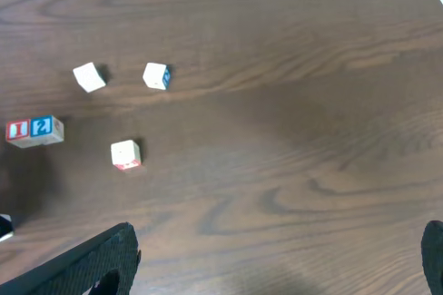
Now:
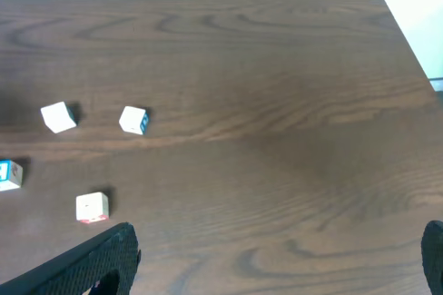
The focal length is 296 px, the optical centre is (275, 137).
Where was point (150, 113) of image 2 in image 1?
[171, 70]
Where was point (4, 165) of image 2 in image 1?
[48, 120]
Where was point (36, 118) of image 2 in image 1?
[71, 80]
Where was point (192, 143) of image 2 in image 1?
[213, 95]
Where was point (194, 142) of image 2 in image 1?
[214, 94]
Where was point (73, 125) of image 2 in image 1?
[103, 85]
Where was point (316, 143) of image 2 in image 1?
[334, 89]
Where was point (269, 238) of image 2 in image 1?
[290, 178]
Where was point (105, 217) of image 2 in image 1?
[138, 163]
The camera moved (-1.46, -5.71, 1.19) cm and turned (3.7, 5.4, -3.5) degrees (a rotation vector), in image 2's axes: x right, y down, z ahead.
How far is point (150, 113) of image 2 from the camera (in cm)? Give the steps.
Match in image 1: (171, 70)
Lens distortion: small
Corrected for the turn = (171, 70) rotated by (-3.7, -5.4, 3.5) degrees = (144, 80)
Disparity in y = 80 - 113 = -33 px
Pixels from centre = 80 - 137 = -57 px
Depth = (focal length * move down - pixels from centre * move ahead) / disparity = (296 * (-5.71) - (-57) * 1.19) / (-33) = (-1690.16 - (-67.83)) / (-33) = -1622.33 / (-33) = 49.2 cm
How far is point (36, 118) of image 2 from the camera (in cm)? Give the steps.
Match in image 1: (71, 80)
Lens distortion: small
Corrected for the turn = (71, 80) rotated by (-3.7, -5.4, 3.5) degrees = (33, 82)
Disparity in y = 82 - 118 = -36 px
Pixels from centre = 82 - 137 = -55 px
Depth = (focal length * move down - pixels from centre * move ahead) / disparity = (296 * (-5.71) - (-55) * 1.19) / (-36) = (-1690.16 - (-65.45)) / (-36) = -1624.71 / (-36) = 45.1 cm
